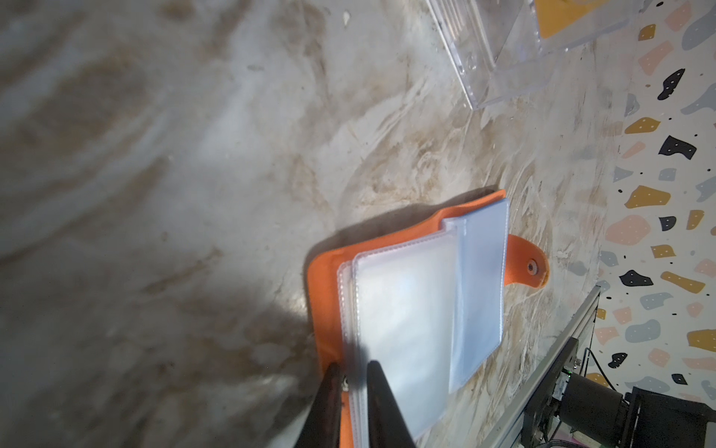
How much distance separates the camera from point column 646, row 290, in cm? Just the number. 49.1
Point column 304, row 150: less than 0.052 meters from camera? No.
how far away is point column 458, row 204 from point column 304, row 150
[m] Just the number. 0.086
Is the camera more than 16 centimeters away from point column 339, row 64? No.
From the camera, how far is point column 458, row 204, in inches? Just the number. 5.1
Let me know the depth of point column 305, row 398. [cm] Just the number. 9.3
